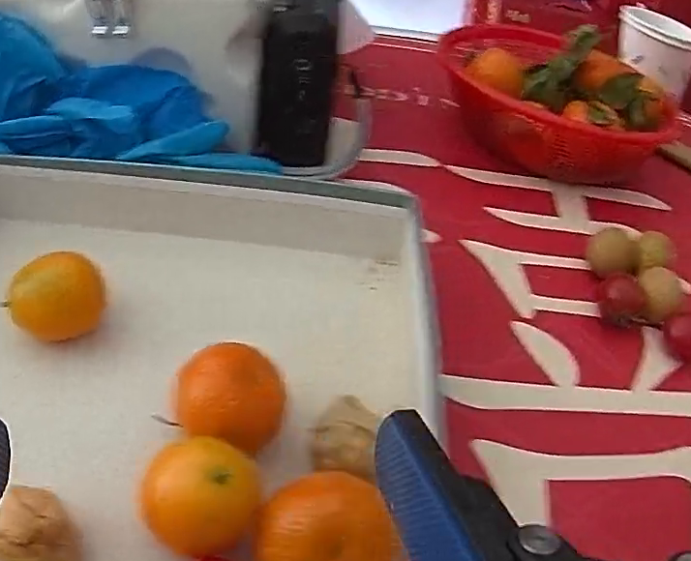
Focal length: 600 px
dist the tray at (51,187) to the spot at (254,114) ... 0.11 meters.
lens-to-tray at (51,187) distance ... 0.24 meters.
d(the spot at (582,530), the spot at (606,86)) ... 0.25 meters.
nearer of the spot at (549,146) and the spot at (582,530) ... The spot at (582,530).
